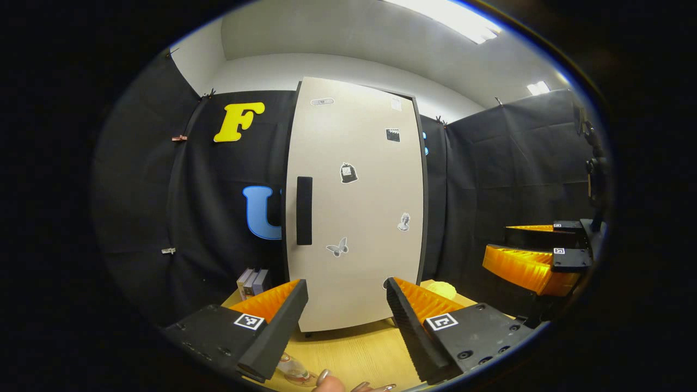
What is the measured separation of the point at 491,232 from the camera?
32.29 inches

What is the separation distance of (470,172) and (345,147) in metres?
1.101

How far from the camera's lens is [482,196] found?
926 mm

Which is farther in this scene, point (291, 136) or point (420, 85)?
point (420, 85)

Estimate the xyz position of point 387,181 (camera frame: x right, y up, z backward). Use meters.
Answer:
(0.106, 0.049, -0.440)

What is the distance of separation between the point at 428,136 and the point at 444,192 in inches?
20.54

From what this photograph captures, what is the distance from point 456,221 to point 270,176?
1281 mm

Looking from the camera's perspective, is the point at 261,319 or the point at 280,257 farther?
the point at 280,257

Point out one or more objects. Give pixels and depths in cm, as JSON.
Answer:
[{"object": "cabinet", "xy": [354, 218], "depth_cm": 42.1}, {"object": "black vertical handle", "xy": [304, 209], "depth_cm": 39.0}]

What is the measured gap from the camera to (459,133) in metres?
1.133

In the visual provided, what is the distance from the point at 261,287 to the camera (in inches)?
17.37

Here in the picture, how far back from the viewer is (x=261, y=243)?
765 mm

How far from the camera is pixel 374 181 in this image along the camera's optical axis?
434mm

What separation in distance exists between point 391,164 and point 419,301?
400 millimetres

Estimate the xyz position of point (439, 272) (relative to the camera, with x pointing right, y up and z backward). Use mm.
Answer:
(734, -671, -1131)

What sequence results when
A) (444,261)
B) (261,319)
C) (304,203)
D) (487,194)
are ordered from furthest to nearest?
(444,261), (487,194), (304,203), (261,319)

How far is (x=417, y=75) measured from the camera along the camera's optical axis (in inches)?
51.77

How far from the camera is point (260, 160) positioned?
813mm
